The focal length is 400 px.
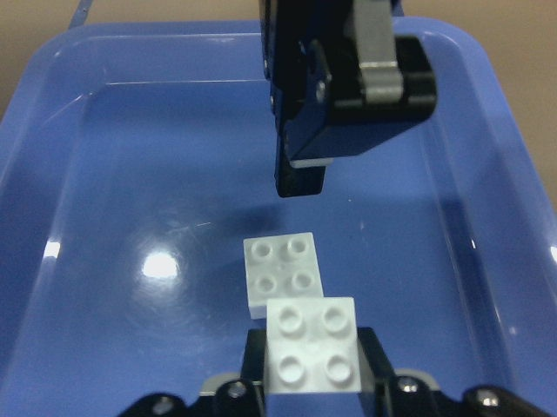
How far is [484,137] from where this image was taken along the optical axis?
0.677 feet

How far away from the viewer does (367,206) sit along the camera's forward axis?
0.213m

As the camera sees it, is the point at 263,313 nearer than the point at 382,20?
No

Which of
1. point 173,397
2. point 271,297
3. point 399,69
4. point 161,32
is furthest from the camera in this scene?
point 161,32

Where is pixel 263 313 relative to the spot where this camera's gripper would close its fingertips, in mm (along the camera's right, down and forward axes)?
(-19, -13, 14)

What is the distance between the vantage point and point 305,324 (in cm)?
14.7

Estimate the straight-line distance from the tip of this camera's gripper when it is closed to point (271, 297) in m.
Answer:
0.027

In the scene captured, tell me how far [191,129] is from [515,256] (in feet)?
0.597

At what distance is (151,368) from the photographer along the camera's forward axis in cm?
17.2

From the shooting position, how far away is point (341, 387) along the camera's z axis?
13.8 cm

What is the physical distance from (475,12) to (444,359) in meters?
0.257

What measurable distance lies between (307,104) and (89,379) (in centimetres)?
14.8

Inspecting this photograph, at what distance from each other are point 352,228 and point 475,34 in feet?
0.613

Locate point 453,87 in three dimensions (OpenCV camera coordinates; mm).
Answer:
(101, -71, 235)

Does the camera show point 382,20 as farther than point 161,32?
No

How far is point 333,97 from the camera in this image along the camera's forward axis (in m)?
0.086

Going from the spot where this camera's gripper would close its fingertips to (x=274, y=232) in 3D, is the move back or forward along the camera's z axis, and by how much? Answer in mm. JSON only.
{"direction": "forward", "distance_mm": 45}

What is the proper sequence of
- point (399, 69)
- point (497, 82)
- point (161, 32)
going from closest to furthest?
point (399, 69)
point (497, 82)
point (161, 32)

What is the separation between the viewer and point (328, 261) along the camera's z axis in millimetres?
197

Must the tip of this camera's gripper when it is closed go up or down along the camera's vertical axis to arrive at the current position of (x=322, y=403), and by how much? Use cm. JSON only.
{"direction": "down", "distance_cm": 2.2}

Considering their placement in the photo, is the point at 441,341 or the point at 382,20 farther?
the point at 441,341

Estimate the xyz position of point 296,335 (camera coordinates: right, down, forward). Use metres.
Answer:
(0.006, 0.046, 0.145)

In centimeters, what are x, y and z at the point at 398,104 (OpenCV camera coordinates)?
(2.5, -2.2, 8.7)

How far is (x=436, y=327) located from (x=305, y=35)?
138 millimetres

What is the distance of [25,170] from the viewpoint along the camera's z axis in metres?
0.199

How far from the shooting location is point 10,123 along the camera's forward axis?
0.667 ft

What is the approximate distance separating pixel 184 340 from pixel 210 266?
3.6 cm
